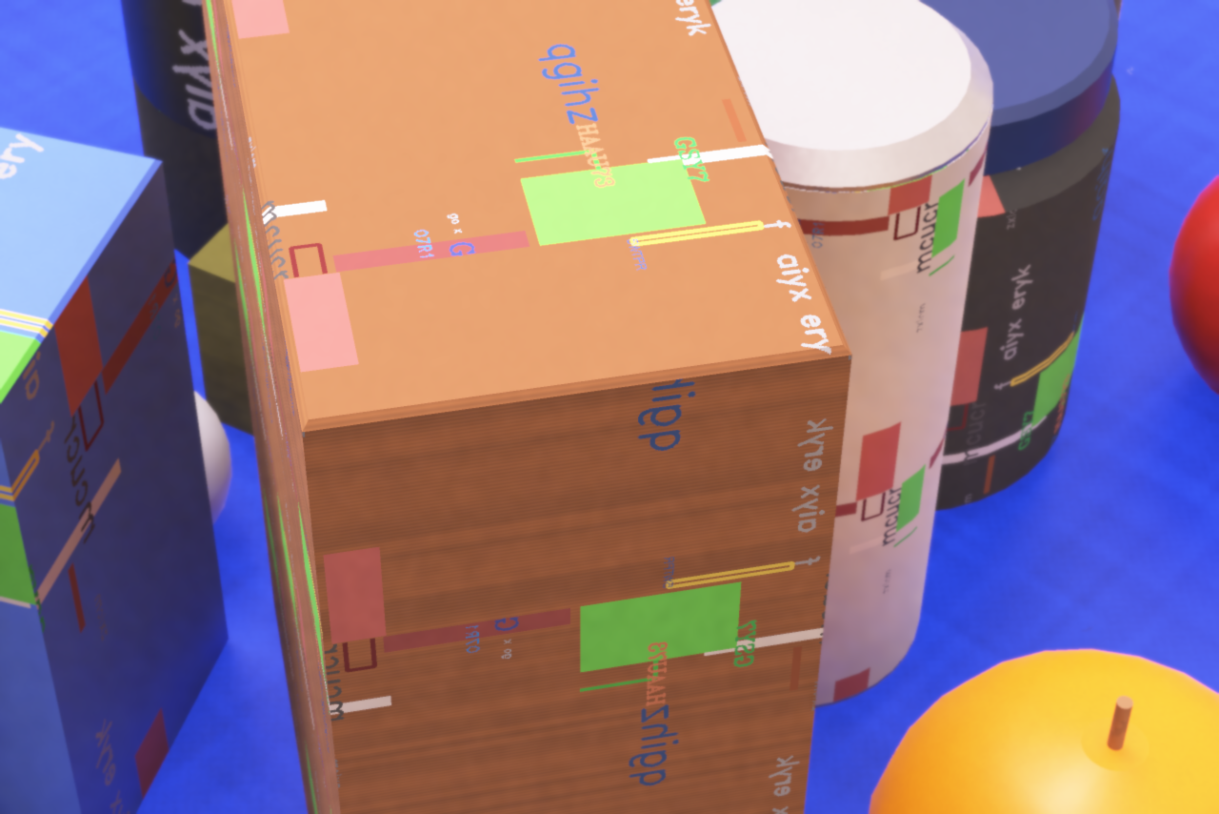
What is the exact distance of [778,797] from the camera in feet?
1.04

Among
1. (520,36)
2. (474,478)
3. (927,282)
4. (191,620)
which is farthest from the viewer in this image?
(191,620)

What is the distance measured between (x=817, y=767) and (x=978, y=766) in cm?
8.0

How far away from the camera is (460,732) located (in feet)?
0.97

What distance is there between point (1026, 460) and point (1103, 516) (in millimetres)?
20

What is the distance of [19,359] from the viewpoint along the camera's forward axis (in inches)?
15.17

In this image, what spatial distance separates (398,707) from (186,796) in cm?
19.7

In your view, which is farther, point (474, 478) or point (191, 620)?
point (191, 620)

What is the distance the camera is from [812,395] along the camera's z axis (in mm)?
270

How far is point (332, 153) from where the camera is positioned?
0.943 ft

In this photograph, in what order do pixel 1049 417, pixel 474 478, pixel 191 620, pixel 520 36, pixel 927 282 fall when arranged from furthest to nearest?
pixel 1049 417 > pixel 191 620 > pixel 927 282 > pixel 520 36 > pixel 474 478

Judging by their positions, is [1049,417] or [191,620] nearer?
[191,620]

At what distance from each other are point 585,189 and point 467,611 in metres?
0.05

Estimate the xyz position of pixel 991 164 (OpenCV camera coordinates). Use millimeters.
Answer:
(68, -43, 463)

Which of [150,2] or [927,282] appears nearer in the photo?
[927,282]

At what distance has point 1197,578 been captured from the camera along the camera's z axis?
0.52 meters

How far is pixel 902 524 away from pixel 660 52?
178mm

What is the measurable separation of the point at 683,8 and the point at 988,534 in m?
0.24

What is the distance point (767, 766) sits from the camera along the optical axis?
313mm

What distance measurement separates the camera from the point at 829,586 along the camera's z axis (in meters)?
0.46

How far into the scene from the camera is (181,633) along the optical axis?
0.47m

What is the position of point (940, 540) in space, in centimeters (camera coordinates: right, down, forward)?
(6.6, 2.7, 52.3)

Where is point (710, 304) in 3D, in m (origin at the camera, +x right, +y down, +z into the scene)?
(0.010, -0.011, 0.271)
